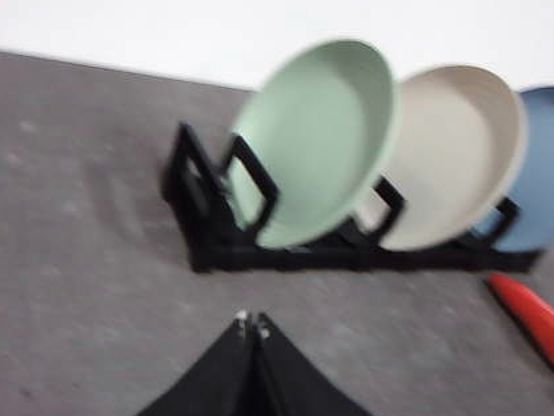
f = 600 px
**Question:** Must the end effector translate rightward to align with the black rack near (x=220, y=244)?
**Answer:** No

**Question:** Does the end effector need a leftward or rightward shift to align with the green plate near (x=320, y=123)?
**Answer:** right

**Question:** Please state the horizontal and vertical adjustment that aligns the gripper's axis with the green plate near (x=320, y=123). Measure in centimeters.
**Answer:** Move 6.3 centimeters right and 4.8 centimeters down.

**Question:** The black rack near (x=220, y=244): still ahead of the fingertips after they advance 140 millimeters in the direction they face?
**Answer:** Yes

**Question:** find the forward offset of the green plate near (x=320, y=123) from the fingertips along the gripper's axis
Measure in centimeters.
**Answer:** 44.0 centimeters along the approach axis.

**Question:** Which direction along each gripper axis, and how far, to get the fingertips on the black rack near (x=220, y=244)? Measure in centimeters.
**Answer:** You'd move 2.7 centimeters left, 13.0 centimeters down and 34.6 centimeters forward.

